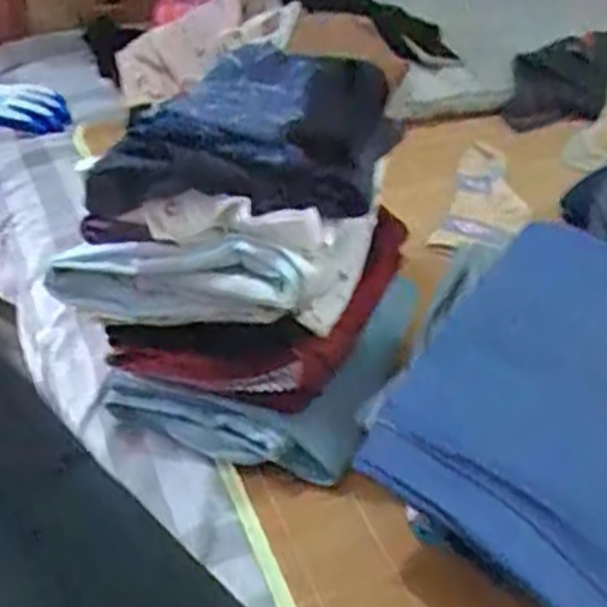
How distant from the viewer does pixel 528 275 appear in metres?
0.616

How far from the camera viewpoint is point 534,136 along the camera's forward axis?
1112mm

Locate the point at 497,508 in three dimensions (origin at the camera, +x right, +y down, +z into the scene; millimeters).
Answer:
(144, 153, 579)

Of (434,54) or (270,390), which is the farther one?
(434,54)

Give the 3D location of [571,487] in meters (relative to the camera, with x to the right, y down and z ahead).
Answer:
(0.204, 0.140, 0.591)

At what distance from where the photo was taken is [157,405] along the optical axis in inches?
25.75

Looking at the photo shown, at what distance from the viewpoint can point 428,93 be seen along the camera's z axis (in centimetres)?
114.6

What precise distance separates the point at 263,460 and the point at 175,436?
8.0 centimetres

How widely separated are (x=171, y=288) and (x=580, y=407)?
330 mm

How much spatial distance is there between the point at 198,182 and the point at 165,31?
2.550 ft

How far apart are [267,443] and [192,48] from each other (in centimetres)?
80.3

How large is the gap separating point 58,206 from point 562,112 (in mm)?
696

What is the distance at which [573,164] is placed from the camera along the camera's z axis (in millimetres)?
1068

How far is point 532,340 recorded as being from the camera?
619mm

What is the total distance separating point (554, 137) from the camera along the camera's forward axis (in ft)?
3.633

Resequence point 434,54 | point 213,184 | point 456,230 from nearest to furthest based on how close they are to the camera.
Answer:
point 213,184
point 456,230
point 434,54

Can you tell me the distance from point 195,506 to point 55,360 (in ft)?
0.676

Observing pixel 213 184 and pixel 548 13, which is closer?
pixel 213 184

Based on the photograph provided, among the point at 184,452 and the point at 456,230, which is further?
the point at 456,230

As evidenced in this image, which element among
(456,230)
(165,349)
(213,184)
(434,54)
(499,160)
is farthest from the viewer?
(434,54)

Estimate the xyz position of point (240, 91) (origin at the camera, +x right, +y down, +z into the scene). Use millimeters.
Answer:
(-52, -178, 689)

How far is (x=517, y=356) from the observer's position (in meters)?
0.617

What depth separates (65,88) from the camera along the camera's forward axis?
1201mm
